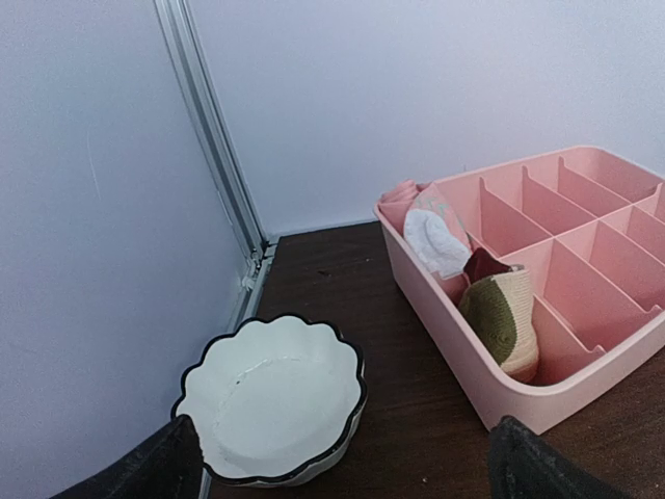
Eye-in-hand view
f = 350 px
<question>How far forward, along the gripper's axis, is the white scalloped bowl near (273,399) from the tips of the jaws?</question>
<answer>Around 0.122 m to go.</answer>
